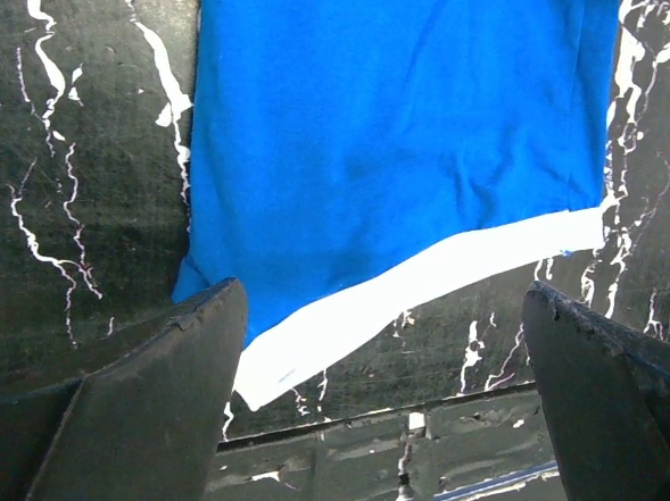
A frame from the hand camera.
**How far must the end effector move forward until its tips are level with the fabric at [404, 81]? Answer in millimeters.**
85

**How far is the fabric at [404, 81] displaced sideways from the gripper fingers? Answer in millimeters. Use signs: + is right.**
8

